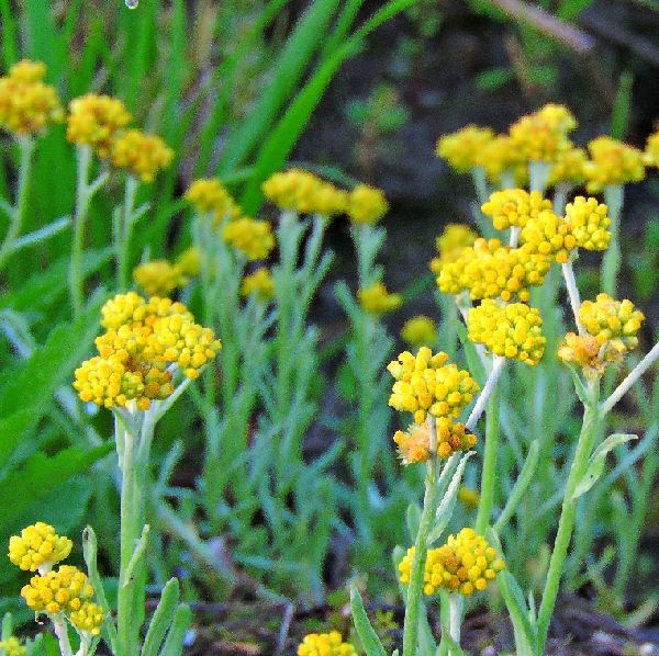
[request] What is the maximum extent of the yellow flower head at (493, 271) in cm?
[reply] 2.1
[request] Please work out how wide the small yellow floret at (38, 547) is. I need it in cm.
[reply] 1.1
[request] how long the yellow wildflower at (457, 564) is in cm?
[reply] 1.8
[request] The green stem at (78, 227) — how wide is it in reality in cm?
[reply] 0.2
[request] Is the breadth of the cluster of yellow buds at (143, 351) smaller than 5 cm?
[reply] yes
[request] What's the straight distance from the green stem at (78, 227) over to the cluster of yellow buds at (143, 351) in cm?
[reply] 12.1
